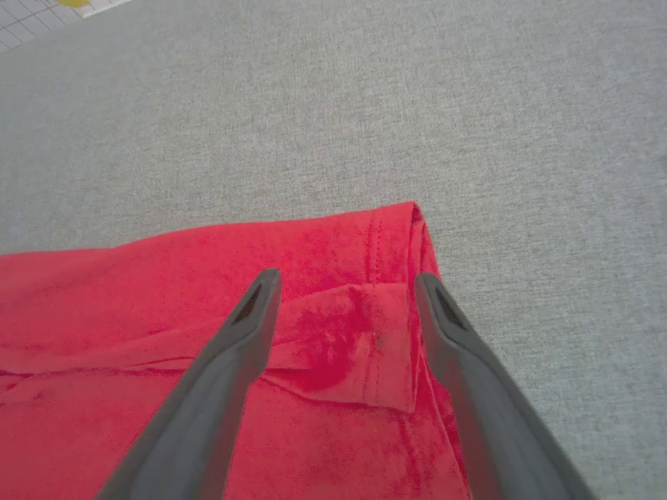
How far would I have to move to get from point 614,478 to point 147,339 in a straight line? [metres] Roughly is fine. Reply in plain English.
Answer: Straight line: 0.20m.
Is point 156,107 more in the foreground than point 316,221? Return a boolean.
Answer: false
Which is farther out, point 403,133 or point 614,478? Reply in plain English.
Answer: Point 403,133, by depth.
